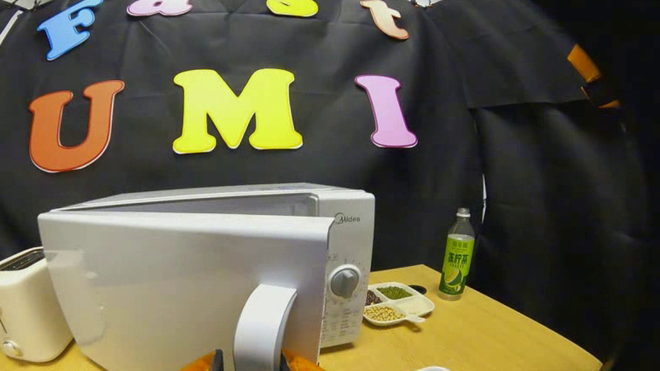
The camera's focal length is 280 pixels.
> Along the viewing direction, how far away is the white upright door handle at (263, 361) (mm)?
92 mm.
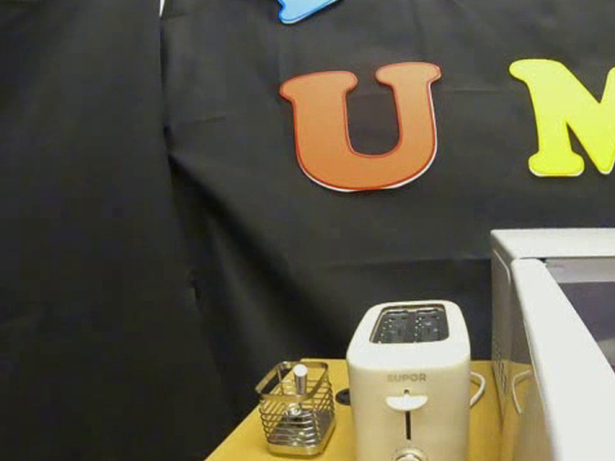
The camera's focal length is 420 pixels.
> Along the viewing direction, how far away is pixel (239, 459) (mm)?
418 mm.
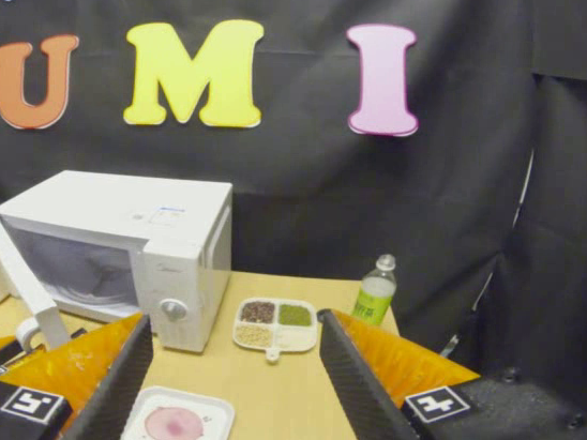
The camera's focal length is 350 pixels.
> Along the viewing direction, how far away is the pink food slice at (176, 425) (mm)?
398 mm.
